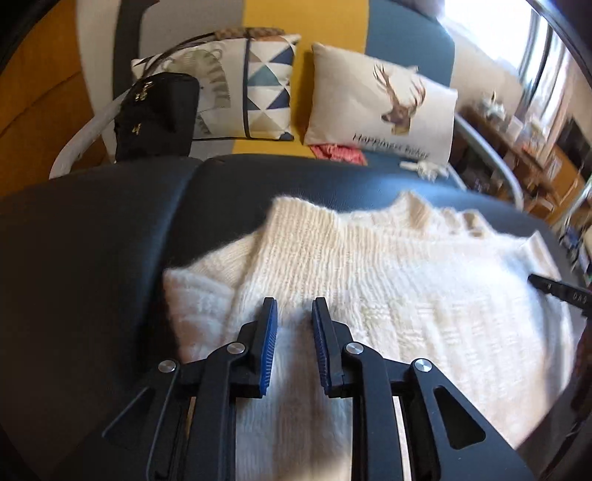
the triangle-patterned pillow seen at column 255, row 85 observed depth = 18.1 inches
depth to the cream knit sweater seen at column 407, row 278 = 5.5 inches
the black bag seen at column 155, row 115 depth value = 15.9 inches
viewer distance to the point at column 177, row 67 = 16.1 inches
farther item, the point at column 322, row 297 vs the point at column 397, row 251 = the point at column 397, row 251
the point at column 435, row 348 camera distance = 4.1 inches
